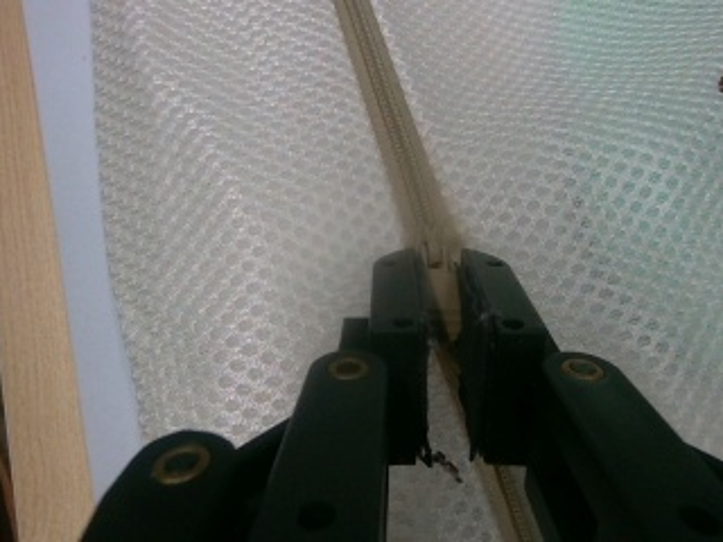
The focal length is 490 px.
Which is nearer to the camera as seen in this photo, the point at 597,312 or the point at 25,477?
the point at 597,312

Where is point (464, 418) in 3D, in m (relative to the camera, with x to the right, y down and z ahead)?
(0.020, 0.028, 0.092)

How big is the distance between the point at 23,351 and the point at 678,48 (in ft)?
0.673

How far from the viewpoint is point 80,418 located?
135 millimetres

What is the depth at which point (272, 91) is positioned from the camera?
140 mm

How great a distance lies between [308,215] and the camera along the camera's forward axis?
0.367 ft

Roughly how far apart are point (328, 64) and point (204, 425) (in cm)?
10.3

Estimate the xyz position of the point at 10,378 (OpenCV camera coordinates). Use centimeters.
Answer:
(-9.6, 3.0, 13.9)

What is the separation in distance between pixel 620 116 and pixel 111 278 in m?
0.142

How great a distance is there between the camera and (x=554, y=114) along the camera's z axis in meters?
0.135

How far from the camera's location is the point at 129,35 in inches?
5.72

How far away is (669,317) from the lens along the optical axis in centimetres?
11.7

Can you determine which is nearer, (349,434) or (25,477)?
(349,434)

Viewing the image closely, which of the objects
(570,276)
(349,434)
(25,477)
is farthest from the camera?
(25,477)

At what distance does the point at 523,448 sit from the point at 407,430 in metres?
0.019

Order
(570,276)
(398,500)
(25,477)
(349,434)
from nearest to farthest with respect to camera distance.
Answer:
1. (349,434)
2. (398,500)
3. (570,276)
4. (25,477)

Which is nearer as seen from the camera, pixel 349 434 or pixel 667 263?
pixel 349 434

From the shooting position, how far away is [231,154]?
0.132 m

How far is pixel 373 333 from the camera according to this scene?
0.077m

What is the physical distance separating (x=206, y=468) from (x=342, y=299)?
0.166 feet

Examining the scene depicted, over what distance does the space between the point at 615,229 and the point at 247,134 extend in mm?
100

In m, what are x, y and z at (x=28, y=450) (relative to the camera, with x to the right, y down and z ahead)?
(-0.088, 0.048, 0.134)

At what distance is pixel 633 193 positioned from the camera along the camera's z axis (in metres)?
0.122
